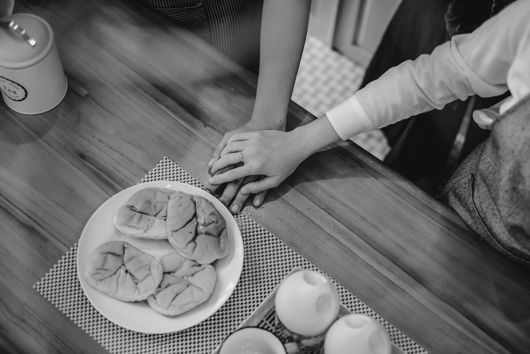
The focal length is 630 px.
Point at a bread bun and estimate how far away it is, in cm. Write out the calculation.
Position in the image: (123, 271)
Edges: (87, 263), (161, 280)
Apparent size = sqrt((161 - 87)^2 + (280 - 263)^2) = 76 px
True size ≈ 11.2 cm
Distance from the camera = focal length * true size / apparent size = 630 * 11.2 / 76 = 92.8 cm
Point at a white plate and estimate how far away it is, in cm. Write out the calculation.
Position in the image: (155, 249)
Edges: (77, 249), (238, 281)
Apparent size = sqrt((238 - 77)^2 + (281 - 249)^2) = 164 px
True size ≈ 24.8 cm
Distance from the camera = focal length * true size / apparent size = 630 * 24.8 / 164 = 95.3 cm
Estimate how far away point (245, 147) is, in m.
1.055
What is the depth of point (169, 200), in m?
0.976
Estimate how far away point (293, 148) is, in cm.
107.0
